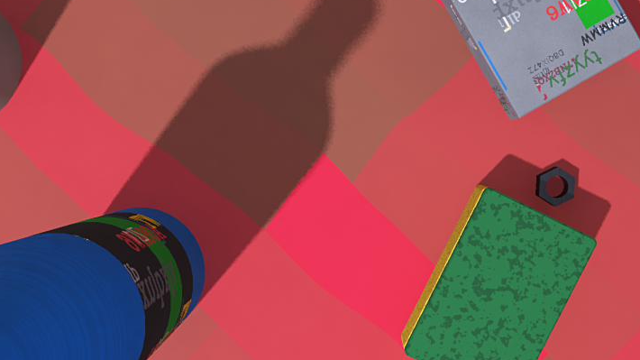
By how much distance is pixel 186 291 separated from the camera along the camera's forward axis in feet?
1.488

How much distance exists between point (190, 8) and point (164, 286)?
180 millimetres

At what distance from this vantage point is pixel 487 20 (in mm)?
472

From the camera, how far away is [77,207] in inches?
20.24

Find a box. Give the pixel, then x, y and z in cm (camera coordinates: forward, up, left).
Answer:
[535,23], at (47.1, 8.3, -11.5)

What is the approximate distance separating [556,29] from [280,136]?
0.162 m

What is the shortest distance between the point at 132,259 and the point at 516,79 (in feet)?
0.741

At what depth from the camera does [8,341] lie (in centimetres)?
28.0

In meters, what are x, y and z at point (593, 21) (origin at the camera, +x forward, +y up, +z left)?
(0.470, 0.084, -0.145)

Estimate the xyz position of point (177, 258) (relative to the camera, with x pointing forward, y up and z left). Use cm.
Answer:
(44.8, -4.0, 7.3)

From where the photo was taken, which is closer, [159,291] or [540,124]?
[159,291]

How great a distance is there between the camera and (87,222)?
41.2 cm

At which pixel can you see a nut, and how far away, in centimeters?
(566, 190), 49.6 centimeters

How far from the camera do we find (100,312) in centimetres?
31.9

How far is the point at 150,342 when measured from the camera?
381 mm

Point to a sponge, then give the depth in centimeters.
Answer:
[496,294], 46.9 centimeters

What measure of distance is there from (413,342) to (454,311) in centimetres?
2.8

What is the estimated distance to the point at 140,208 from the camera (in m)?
0.501
